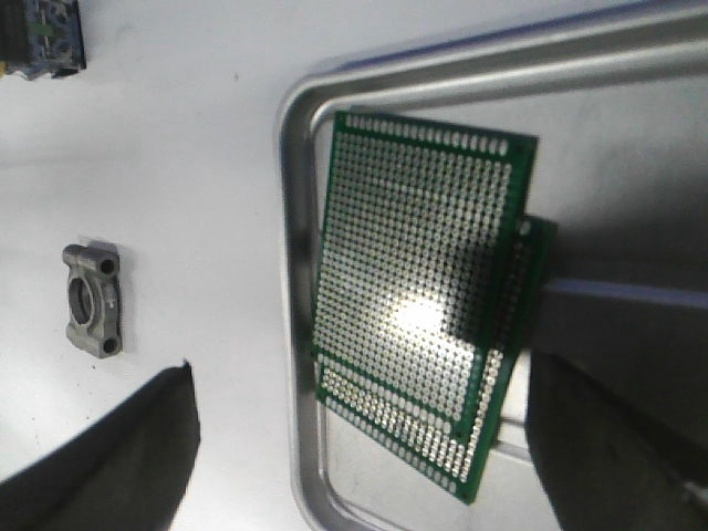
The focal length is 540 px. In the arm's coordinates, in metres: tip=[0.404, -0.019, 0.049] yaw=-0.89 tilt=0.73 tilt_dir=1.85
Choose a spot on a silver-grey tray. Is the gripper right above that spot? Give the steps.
Silver-grey tray: pixel (608, 85)
Where the gripper would land: (454, 359)
Gap right in the image ~ 0.037 m
Gap up in the image ~ 0.065 m
Image right, in the arm's axes = (cos(yaw), sin(yaw)) = (cos(-0.89), sin(-0.89)) = (0.629, -0.777)
Image up, in the arm's axes = (-sin(yaw), cos(yaw)) = (0.777, 0.629)
Move = gap right * image right + gap up * image up = 0.037 * (0.629, -0.777) + 0.065 * (0.777, 0.629) = (0.074, 0.012) m
Goal = tip + move = (0.404, -0.019) + (0.074, 0.012) = (0.478, -0.007) m
Distance to move = sqrt(0.074**2 + 0.012**2) = 0.075 m
Lined up (within 0.02 m)? 0.075 >= 0.02, so no
